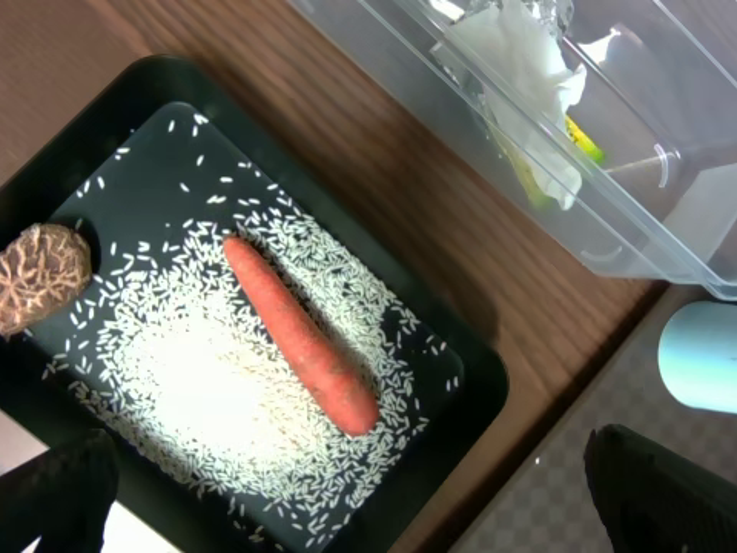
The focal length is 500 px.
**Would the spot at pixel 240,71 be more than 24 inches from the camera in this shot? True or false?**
False.

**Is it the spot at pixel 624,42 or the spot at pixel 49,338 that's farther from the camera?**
The spot at pixel 624,42.

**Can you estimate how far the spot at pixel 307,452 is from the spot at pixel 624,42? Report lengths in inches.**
About 12.8 inches.

